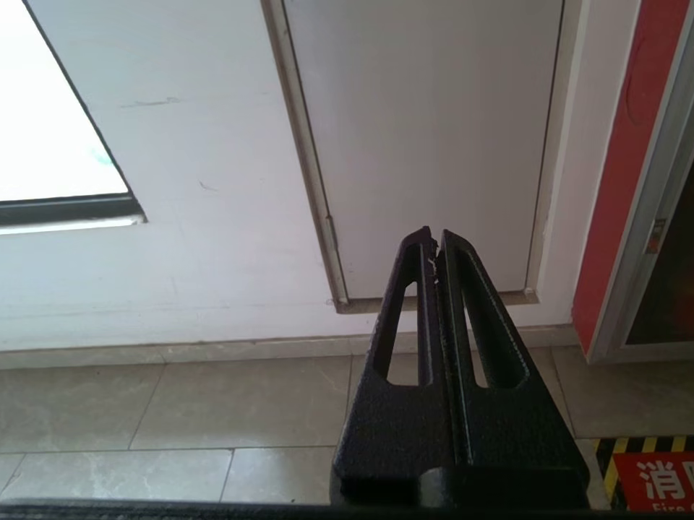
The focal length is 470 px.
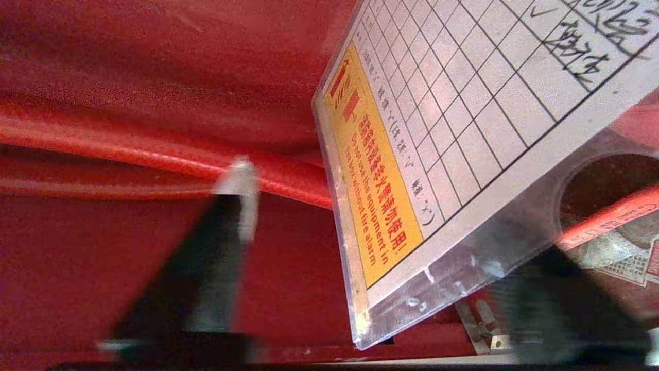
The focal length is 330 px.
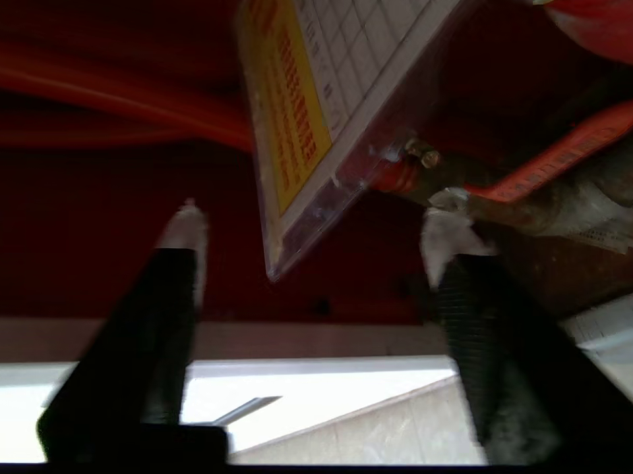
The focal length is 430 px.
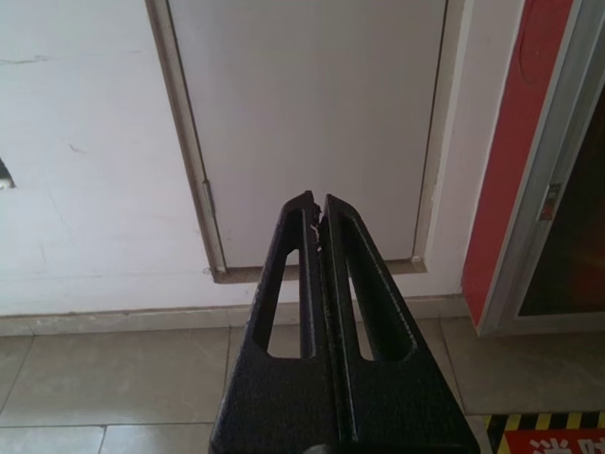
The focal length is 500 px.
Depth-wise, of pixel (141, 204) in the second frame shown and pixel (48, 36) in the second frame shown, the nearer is pixel (48, 36) in the second frame shown.
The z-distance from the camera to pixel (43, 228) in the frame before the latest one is 0.7 ft.
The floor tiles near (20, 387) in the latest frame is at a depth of 4.4 ft.
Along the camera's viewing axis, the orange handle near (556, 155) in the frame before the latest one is 0.6 ft out.
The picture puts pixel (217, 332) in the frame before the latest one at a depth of 0.7 ft.
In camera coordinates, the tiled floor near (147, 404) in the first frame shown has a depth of 4.8 ft.
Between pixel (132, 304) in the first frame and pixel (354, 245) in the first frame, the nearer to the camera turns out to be pixel (354, 245) in the first frame.
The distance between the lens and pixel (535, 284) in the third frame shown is 1.1 ft.
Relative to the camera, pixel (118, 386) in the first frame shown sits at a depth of 5.1 ft.
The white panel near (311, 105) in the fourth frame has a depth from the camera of 3.4 ft.
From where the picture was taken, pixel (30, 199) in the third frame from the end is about 0.7 ft away.
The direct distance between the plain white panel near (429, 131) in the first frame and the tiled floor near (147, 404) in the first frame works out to 3.8 ft.
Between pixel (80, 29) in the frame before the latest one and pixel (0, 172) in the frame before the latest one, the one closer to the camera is pixel (80, 29) in the frame before the latest one.
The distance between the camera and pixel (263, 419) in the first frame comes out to 4.4 ft.
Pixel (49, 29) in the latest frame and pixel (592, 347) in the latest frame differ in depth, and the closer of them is pixel (49, 29) in the latest frame.
